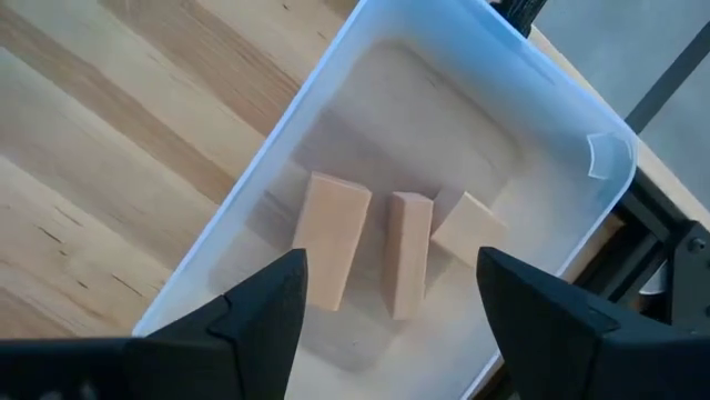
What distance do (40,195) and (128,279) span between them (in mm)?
60

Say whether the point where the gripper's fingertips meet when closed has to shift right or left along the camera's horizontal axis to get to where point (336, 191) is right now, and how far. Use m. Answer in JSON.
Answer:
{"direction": "left", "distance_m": 0.022}

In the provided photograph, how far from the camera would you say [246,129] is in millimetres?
189

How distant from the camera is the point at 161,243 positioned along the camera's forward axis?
19.3 centimetres

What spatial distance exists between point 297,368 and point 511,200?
0.530 ft

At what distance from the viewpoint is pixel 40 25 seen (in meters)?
0.170

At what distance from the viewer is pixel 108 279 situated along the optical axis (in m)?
0.192

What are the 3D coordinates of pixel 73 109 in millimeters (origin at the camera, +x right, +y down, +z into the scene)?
(-144, -45, 178)

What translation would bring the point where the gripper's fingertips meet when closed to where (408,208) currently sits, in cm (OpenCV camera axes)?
(1.2, -1.5, 6.8)

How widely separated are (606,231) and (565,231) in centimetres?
2.8

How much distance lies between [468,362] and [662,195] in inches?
5.91

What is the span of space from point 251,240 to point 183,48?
10.4cm

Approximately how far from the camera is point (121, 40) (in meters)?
0.175

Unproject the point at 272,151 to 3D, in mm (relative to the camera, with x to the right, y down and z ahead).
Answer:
(-48, -26, 192)

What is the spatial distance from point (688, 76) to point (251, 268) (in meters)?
1.670

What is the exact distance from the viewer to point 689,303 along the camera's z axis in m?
0.212

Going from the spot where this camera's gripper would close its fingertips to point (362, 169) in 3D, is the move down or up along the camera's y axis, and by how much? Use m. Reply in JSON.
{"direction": "up", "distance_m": 0.036}

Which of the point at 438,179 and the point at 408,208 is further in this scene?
the point at 438,179

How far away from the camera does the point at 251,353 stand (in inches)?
2.62

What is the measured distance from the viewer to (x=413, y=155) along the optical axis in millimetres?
201

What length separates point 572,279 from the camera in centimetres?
22.6

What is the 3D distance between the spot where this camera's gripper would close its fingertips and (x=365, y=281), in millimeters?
104

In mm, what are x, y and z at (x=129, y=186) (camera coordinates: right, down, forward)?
(-121, -8, 187)

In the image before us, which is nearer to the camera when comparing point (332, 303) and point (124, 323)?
point (332, 303)
